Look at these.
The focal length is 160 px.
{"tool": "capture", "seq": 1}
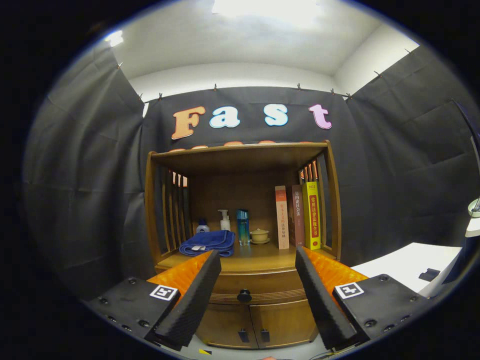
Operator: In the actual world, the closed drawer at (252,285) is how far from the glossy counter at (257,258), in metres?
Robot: 0.14 m
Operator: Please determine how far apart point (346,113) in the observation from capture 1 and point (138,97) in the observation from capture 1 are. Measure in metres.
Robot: 2.21 m
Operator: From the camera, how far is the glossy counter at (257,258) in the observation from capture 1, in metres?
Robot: 0.51 m
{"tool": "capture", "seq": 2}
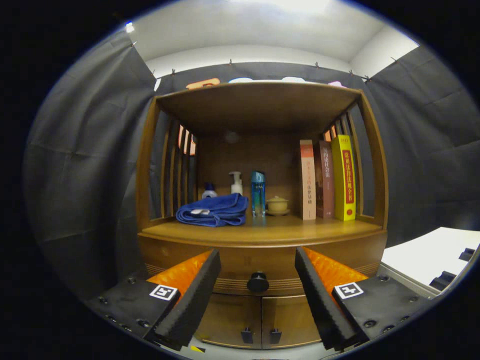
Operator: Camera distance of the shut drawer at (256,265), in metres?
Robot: 0.27 m
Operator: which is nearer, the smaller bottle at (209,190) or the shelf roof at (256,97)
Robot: The shelf roof
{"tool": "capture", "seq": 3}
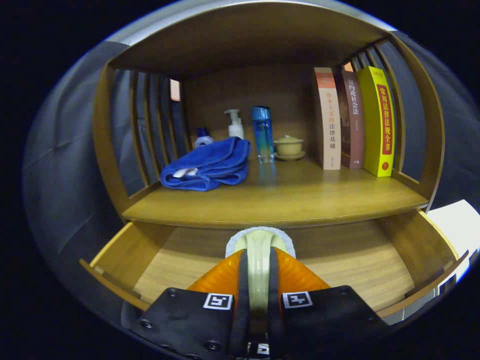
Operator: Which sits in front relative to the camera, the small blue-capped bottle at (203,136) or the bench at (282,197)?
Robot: The bench
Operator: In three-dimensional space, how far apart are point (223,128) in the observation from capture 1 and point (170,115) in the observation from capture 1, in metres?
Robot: 0.60 m
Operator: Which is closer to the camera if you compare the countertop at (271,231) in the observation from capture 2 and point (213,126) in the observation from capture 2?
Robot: The countertop at (271,231) in the observation from capture 2
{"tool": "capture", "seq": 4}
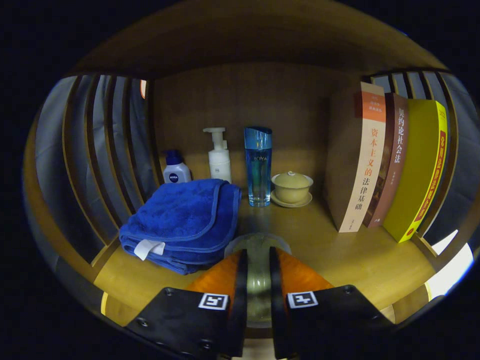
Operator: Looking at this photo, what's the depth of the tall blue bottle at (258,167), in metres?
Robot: 0.32 m
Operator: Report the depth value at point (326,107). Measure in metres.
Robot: 0.31 m
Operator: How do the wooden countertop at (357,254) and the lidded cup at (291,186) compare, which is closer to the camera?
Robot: The wooden countertop
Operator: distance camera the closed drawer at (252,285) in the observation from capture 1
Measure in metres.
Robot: 0.37 m
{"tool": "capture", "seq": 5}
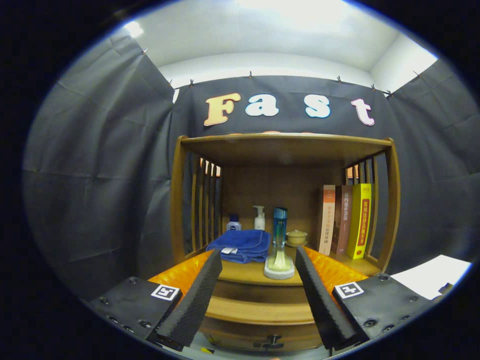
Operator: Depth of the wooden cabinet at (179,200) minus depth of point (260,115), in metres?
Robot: -0.74 m
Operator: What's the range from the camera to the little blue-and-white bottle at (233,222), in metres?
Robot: 0.68 m
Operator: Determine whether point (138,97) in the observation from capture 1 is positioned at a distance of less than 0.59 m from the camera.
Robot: No
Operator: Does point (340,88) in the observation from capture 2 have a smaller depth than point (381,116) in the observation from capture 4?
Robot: No
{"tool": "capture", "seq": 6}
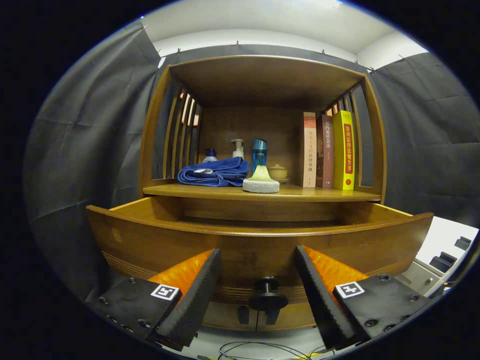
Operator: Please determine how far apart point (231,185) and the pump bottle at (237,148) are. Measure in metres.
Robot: 0.26 m
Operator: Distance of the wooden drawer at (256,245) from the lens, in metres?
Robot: 0.15 m
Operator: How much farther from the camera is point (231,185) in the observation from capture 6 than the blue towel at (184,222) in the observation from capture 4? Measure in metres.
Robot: 0.24 m
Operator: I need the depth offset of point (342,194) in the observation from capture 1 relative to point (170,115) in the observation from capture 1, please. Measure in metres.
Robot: -0.31 m
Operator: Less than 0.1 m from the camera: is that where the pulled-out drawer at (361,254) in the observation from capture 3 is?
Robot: No
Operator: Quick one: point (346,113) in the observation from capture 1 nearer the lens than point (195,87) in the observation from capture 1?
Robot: Yes
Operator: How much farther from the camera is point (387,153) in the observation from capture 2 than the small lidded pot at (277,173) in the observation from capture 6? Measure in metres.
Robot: 0.28 m
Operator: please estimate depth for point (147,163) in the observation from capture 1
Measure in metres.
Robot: 0.51 m
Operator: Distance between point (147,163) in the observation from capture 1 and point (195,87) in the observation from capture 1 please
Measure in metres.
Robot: 1.61 m
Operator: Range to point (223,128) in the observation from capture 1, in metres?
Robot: 1.29 m
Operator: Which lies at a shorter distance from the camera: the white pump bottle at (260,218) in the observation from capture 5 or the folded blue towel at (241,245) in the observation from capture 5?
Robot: The folded blue towel
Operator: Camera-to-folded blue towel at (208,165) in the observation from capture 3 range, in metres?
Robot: 0.32 m
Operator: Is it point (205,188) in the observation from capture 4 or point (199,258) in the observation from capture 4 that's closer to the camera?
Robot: Point (199,258) in the observation from capture 4
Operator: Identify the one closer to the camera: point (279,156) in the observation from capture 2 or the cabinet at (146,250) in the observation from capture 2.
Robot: The cabinet at (146,250) in the observation from capture 2
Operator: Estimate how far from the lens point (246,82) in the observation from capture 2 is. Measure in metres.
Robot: 0.35 m
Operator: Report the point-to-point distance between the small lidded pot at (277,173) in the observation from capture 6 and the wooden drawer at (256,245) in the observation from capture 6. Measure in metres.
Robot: 0.47 m
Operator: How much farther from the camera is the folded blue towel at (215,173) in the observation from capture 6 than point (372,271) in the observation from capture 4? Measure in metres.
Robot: 0.29 m
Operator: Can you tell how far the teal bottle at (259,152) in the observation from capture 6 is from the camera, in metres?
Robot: 0.61 m
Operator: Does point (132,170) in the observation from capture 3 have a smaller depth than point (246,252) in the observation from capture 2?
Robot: No
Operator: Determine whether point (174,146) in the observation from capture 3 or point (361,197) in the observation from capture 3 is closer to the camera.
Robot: Point (361,197) in the observation from capture 3
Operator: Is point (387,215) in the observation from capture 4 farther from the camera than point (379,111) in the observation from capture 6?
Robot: No
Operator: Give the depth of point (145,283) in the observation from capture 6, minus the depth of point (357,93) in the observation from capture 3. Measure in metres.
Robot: -0.18 m
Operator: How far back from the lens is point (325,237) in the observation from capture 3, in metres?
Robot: 0.27 m
